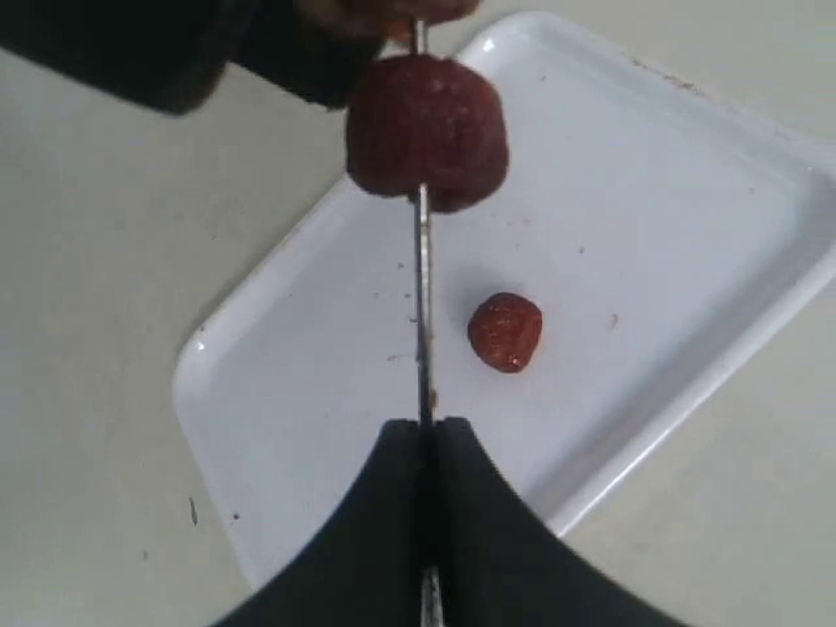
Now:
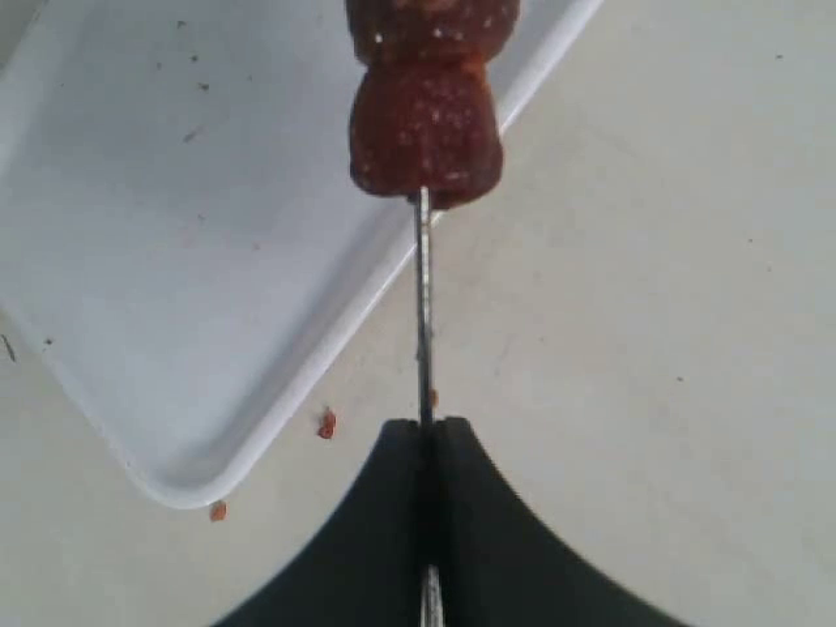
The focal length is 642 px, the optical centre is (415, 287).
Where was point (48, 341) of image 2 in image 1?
[236, 516]
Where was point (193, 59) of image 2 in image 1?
[407, 295]
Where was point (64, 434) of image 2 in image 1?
[226, 606]
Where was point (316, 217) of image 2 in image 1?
[496, 452]
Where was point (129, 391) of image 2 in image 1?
hidden
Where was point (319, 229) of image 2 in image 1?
[497, 463]
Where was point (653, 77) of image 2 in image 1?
[834, 393]
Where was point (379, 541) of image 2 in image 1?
on the gripper
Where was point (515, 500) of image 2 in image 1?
on the gripper
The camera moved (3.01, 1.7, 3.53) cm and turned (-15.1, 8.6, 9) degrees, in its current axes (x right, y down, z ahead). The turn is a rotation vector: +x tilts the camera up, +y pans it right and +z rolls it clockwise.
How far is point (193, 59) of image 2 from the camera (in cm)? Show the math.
Same point in image 1: (407, 295)
Lens distortion: small
Corrected for the turn = (407, 295) rotated by (15.1, -8.6, -9) degrees = (295, 131)
Parallax in x = 295 - 193 = 102 px
Pixels from centre = 295 - 415 = -120 px
Depth = (focal length * move right - pixels from centre * move ahead) / parallax = (642 * 3.01 - (-120) * 3.53) / 102 = (1932.42 - (-423.6)) / 102 = 2356.02 / 102 = 23.1 cm
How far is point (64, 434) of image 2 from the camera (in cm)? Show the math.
Same point in image 1: (226, 606)
Lens distortion: small
Corrected for the turn = (226, 606) rotated by (15.1, -8.6, -9) degrees = (178, 457)
Parallax in x = 178 - 64 = 114 px
Pixels from centre = 178 - 415 = -237 px
Depth = (focal length * move right - pixels from centre * move ahead) / parallax = (642 * 3.01 - (-237) * 3.53) / 114 = (1932.42 - (-836.61)) / 114 = 2769.03 / 114 = 24.3 cm
